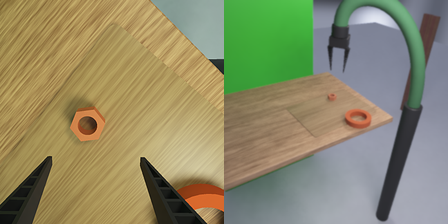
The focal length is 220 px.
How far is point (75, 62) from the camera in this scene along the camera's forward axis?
10.88 inches

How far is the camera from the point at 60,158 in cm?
30.3

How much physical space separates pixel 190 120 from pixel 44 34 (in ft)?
0.713

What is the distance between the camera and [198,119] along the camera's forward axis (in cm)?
29.7

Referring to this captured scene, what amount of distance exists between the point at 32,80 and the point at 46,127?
2.56 inches

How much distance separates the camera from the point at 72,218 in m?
0.325

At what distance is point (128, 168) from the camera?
310 mm

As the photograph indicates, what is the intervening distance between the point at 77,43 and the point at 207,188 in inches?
10.12

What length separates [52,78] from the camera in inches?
11.01

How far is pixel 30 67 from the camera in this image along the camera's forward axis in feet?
0.903

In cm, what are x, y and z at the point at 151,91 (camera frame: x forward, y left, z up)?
(28.6, -5.0, 2.6)

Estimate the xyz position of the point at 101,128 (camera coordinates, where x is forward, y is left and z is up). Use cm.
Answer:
(27.4, 1.4, -2.0)

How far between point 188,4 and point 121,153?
1.084 meters

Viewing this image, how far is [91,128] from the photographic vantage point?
11.60 inches

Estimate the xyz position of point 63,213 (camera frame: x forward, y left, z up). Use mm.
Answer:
(323, 72, -149)

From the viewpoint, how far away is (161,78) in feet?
0.929
